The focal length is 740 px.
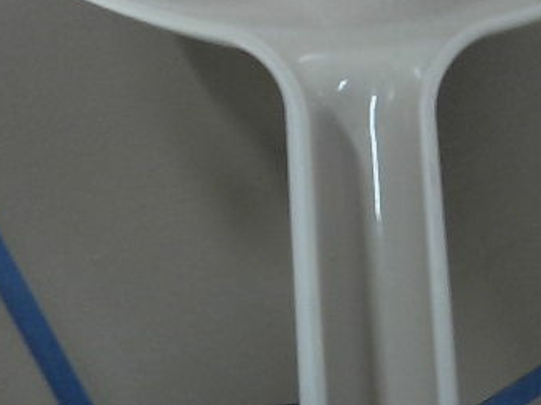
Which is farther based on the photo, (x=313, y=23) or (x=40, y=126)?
(x=40, y=126)

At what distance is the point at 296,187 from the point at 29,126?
0.518 feet

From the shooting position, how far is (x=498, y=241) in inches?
10.89

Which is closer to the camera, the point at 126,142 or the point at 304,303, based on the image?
the point at 304,303

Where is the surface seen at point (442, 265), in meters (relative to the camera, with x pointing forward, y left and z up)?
(0.142, -0.033, -0.012)

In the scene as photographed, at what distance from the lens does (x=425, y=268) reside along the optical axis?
0.468 feet

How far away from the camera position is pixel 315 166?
0.481 ft

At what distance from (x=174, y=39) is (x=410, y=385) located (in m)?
0.175

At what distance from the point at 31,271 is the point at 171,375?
0.063 m

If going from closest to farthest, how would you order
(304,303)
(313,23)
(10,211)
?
(304,303) < (313,23) < (10,211)

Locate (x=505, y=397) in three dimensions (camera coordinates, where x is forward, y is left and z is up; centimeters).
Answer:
(27.6, -8.9, -7.4)

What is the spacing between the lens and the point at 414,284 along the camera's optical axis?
143 millimetres

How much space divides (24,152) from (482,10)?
0.167 m

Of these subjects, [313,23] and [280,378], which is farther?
[280,378]

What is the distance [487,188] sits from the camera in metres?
0.277

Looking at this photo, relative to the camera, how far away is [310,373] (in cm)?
13.7

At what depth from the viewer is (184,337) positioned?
0.896ft

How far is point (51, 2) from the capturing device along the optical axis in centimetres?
27.3

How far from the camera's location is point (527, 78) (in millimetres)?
277

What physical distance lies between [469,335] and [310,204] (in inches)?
6.14

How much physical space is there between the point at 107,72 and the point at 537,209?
0.169 metres

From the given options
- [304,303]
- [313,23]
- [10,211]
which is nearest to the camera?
[304,303]

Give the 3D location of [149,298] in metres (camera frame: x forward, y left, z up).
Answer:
(0.273, 0.044, -0.035)
